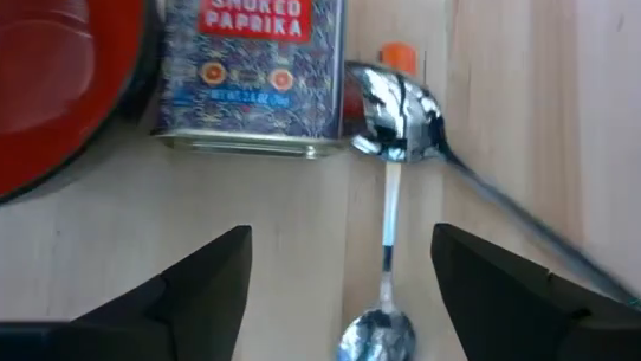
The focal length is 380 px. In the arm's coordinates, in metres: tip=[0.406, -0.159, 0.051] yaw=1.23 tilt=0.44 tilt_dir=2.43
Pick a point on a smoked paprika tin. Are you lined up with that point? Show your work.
Smoked paprika tin: at (253, 57)
Spot straight below the gripper: (309, 224)
Error right in the image ≈ -0.025 m
Error up in the image ≈ 0.059 m
Image right, in the arm's axes = (cos(yaw), sin(yaw)) = (cos(1.23), sin(1.23)) = (0.334, 0.942)
Image up, in the arm's axes = (-sin(yaw), cos(yaw)) = (-0.942, 0.334)
Move = error right × image right + error up × image up = -0.025 × (0.334, 0.942) + 0.059 × (-0.942, 0.334) = (-0.064, -0.004) m
Target = tip + move = (0.406, -0.159) + (-0.064, -0.004) = (0.342, -0.163) m
Length of the move = √((-0.064)² + (-0.004)²) = 0.064 m
Lined up (within 0.02 m)? 0.064 ≥ 0.02, so no
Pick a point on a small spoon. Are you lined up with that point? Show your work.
Small spoon: at (383, 311)
Spot straight below the gripper: (309, 224)
Error right in the image ≈ 0.033 m
Error up in the image ≈ -0.038 m
Image right, in the arm's axes = (cos(yaw), sin(yaw)) = (cos(1.23), sin(1.23)) = (0.334, 0.942)
Image up, in the arm's axes = (-sin(yaw), cos(yaw)) = (-0.942, 0.334)
Move = error right × image right + error up × image up = 0.033 × (0.334, 0.942) + (-0.038) × (-0.942, 0.334) = (0.047, 0.018) m
Target = tip + move = (0.406, -0.159) + (0.047, 0.018) = (0.453, -0.141) m
Length of the move = √(0.047² + 0.018²) = 0.050 m
Lined up (within 0.02 m)? 0.050 ≥ 0.02, so no
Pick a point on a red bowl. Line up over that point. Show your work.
Red bowl: at (23, 63)
Spot straight below the gripper: (309, 224)
Error right in the image ≈ -0.102 m
Error up in the image ≈ 0.057 m
Image right, in the arm's axes = (cos(yaw), sin(yaw)) = (cos(1.23), sin(1.23)) = (0.334, 0.942)
Image up, in the arm's axes = (-sin(yaw), cos(yaw)) = (-0.942, 0.334)
Move = error right × image right + error up × image up = -0.102 × (0.334, 0.942) + 0.057 × (-0.942, 0.334) = (-0.088, -0.077) m
Target = tip + move = (0.406, -0.159) + (-0.088, -0.077) = (0.318, -0.236) m
Length of the move = √((-0.088)² + (-0.077)²) = 0.117 m
Lined up to begin with (within 0.02 m)? 0.117 ≥ 0.02, so no
